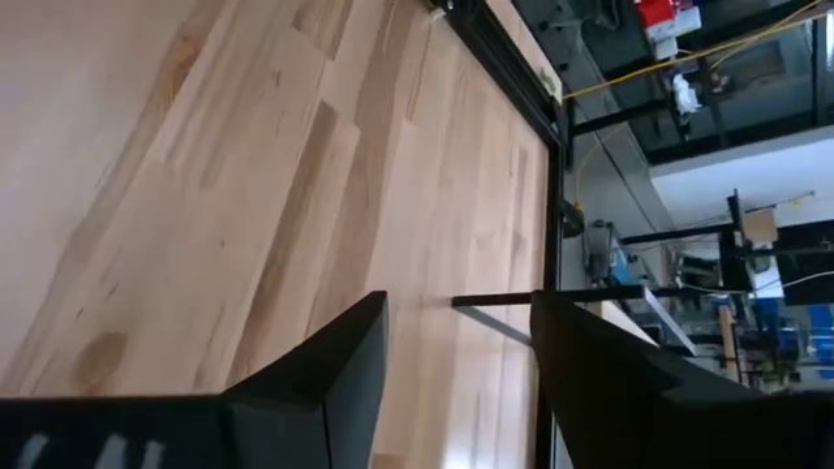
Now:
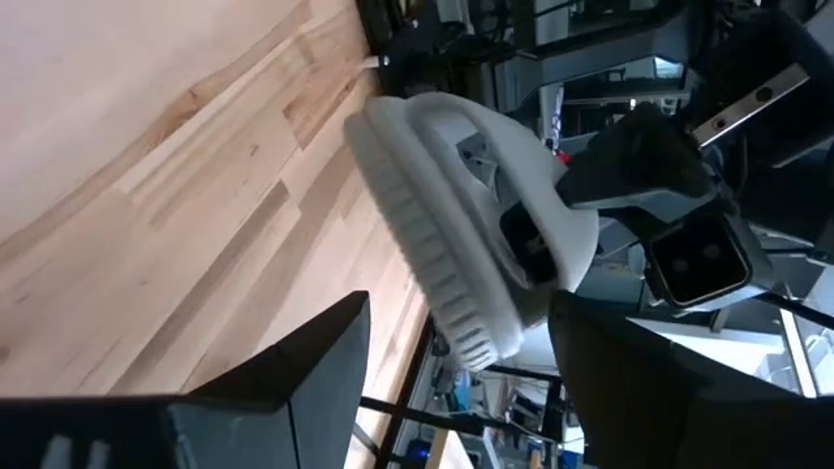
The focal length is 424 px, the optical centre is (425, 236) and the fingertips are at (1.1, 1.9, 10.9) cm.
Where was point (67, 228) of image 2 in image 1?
[122, 211]
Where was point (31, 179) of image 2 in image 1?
[65, 174]
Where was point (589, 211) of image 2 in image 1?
out of view
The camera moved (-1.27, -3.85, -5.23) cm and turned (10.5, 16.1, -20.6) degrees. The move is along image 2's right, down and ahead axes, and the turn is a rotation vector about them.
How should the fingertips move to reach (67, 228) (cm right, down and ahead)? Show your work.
Match in image 1: (122, 211)
Lens distortion: small
With the camera's turn undone = (122, 211) rotated by (-10.5, -16.1, 20.6) degrees = (-72, 132)
Shift in x = -72 − 67 = -139 px
Pixels from centre = -72 − 425 = -497 px
Depth = (focal length × move right − pixels from centre × move ahead) / shift = (424 × (-1.27) − (-497) × (-5.23)) / (-139) = (-538.48 − 2599.31) / (-139) = -3137.79 / (-139) = 22.6 cm
Right of the camera ≈ -19.4 cm
Down from the camera ≈ -0.4 cm
From the fingertips = (right, down, depth) − fingertips = (-19.4, -0.4, 22.6) − (1.1, 1.9, 10.9) = (-20.5, -2.3, 11.7) cm
Between the fingers? no
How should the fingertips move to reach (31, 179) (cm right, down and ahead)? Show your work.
Match in image 1: (65, 174)
Lens distortion: small
With the camera's turn undone = (65, 174) rotated by (-10.5, -16.1, 20.6) degrees = (-131, 60)
Shift in x = -131 − 31 = -162 px
Pixels from centre = -131 − 425 = -556 px
Depth = (focal length × move right − pixels from centre × move ahead) / shift = (424 × (-1.27) − (-556) × (-5.23)) / (-162) = (-538.48 − 2907.88) / (-162) = -3446.36 / (-162) = 21.3 cm
Right of the camera ≈ -20.1 cm
Down from the camera ≈ -2.9 cm
From the fingertips = (right, down, depth) − fingertips = (-20.1, -2.9, 21.3) − (1.1, 1.9, 10.9) = (-21.2, -4.8, 10.4) cm
Between the fingers? no
